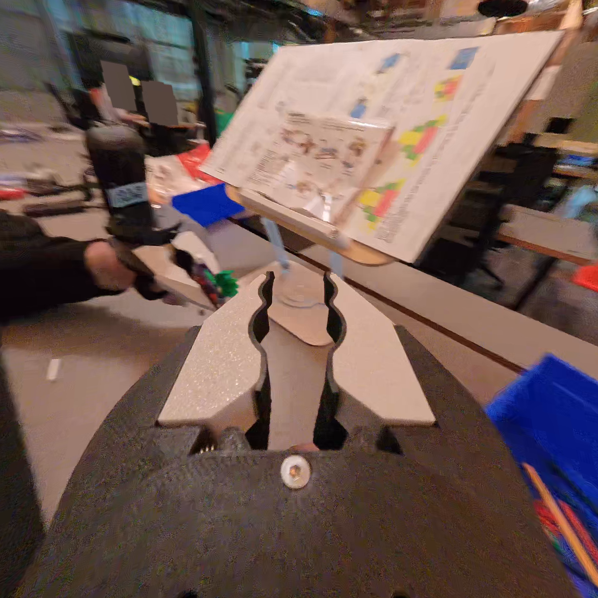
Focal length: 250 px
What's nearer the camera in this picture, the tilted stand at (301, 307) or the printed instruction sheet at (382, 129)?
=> the printed instruction sheet
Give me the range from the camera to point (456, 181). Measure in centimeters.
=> 26.1 centimeters
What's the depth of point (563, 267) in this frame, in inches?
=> 102.6 inches
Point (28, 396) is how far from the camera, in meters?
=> 0.292 meters
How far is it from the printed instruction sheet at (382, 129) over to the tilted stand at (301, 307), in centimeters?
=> 28.1 centimeters
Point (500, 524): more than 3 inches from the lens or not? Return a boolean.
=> false
